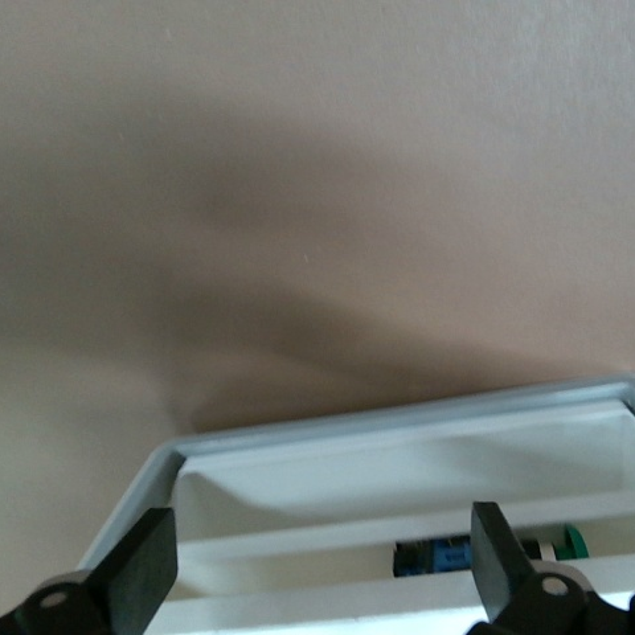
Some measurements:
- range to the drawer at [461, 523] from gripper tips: 7.8 centimeters
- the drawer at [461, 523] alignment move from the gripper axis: right by 5.3 centimeters / down by 2.7 centimeters
